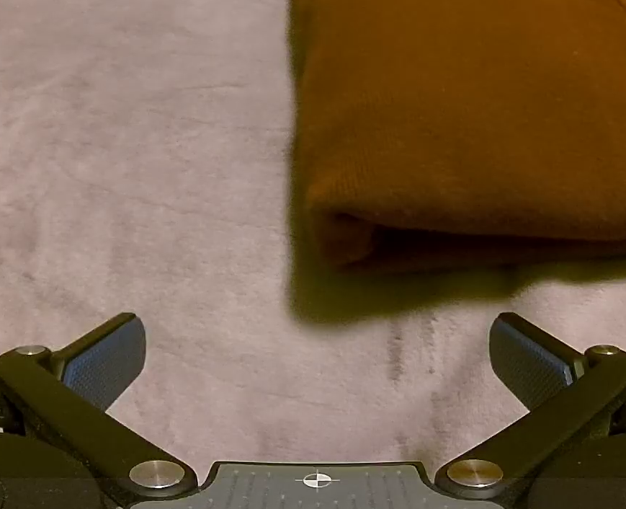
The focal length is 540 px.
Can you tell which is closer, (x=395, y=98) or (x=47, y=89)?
(x=395, y=98)

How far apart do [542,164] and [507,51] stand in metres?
0.062

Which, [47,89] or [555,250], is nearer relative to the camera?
[555,250]

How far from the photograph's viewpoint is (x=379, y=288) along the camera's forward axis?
232mm

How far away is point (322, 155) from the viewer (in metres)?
0.204

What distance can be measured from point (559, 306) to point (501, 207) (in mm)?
58

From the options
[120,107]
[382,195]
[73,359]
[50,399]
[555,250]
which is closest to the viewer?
[50,399]

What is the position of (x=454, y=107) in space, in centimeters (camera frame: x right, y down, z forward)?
(5.6, -5.7, 20.2)

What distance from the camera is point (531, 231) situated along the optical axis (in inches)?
7.72

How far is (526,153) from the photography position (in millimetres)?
194

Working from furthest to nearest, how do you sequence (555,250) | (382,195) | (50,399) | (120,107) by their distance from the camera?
(120,107) → (555,250) → (382,195) → (50,399)

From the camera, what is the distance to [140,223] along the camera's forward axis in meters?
0.245

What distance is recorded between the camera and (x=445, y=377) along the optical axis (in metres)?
0.213

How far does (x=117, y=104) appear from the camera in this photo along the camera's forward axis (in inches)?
11.21

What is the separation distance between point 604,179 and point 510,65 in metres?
0.066

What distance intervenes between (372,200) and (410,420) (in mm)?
89

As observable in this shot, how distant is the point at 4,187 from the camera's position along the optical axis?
25.4 centimetres

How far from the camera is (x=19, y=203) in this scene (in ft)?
0.818

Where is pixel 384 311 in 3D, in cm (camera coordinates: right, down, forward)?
(3.0, 2.4, 22.7)

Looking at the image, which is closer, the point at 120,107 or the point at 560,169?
the point at 560,169

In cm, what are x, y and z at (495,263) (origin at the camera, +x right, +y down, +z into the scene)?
(7.8, 0.5, 22.2)

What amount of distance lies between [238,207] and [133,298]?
65mm

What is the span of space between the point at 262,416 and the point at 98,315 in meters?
0.084
